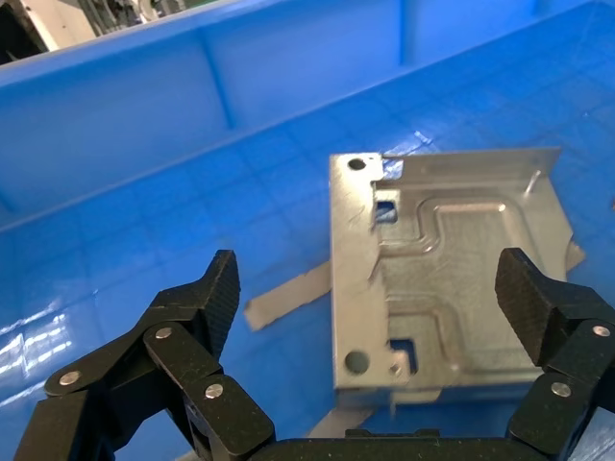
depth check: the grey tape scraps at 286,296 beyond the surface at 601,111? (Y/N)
N

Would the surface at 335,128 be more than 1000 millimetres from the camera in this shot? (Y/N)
N

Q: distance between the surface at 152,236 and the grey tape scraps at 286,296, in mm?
130 millimetres

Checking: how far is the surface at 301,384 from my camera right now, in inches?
10.0 inches

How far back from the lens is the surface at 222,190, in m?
0.373 metres

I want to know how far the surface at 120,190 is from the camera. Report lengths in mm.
389 millimetres

